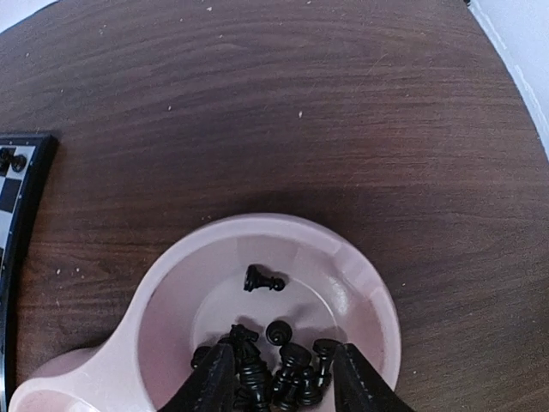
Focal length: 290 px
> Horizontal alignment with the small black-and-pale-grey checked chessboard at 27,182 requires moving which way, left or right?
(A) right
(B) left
B
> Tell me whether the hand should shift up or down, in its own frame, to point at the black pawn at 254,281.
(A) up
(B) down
B
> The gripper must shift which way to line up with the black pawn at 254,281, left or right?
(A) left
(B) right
A
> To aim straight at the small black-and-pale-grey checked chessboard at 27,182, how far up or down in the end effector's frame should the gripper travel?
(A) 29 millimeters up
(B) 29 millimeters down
A
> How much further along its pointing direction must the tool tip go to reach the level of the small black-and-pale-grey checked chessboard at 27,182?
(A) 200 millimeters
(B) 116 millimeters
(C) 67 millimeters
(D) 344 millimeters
B
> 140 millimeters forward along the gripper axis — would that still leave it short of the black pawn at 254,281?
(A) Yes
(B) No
B
